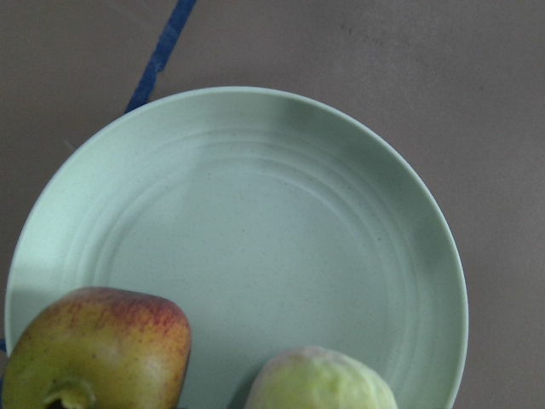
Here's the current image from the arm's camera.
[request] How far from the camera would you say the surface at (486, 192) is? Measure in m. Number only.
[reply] 0.224
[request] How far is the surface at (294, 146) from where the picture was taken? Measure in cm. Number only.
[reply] 21.0
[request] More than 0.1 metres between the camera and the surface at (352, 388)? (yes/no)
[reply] yes
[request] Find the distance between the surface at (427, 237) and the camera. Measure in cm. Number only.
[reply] 20.2
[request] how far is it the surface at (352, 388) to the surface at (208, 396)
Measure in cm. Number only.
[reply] 8.4
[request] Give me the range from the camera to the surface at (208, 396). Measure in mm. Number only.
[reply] 216
